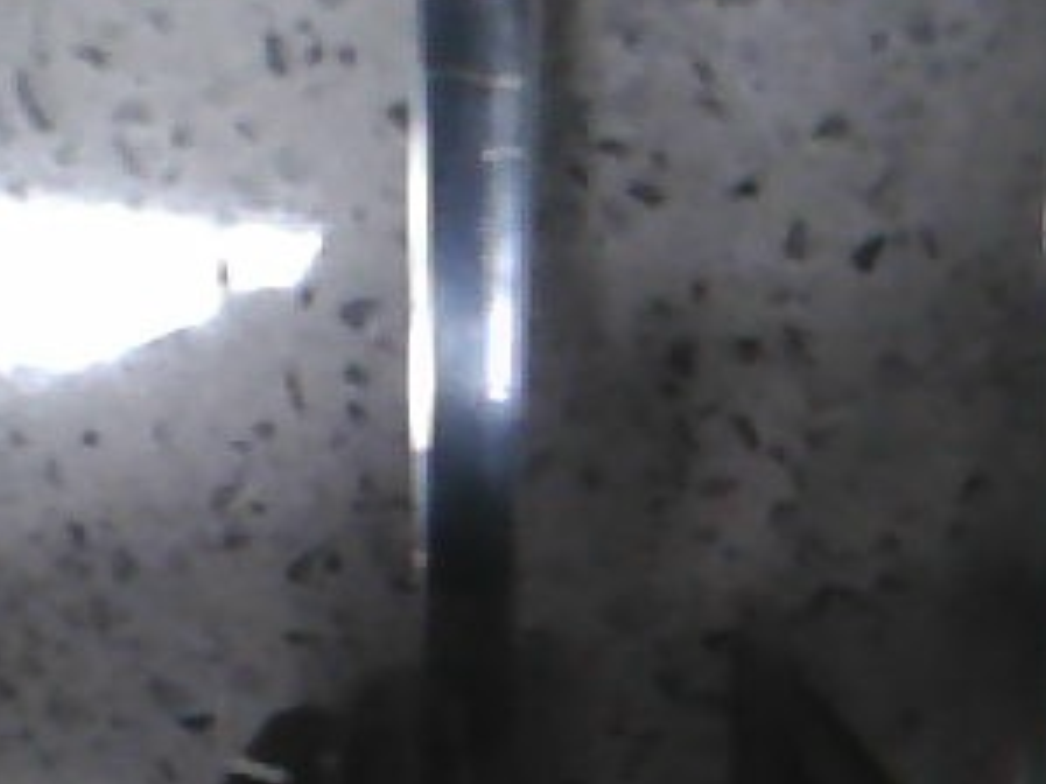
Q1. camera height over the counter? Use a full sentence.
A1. The camera is 0.113 metres above the counter.

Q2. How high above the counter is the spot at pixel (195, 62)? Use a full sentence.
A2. The spot at pixel (195, 62) is 0.000 metres above the counter.

